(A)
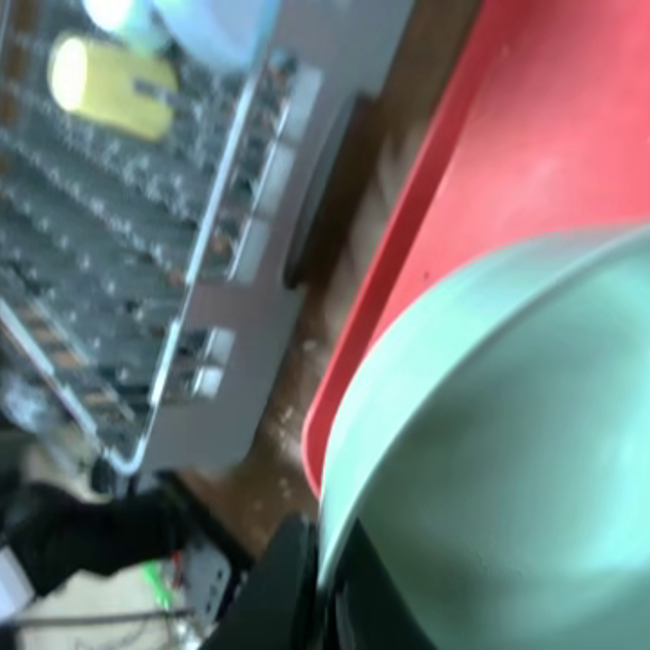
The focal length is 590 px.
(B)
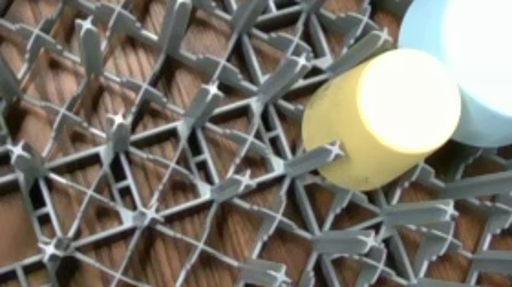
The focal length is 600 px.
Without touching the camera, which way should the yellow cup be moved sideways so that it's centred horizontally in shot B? left
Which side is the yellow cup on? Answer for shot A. left
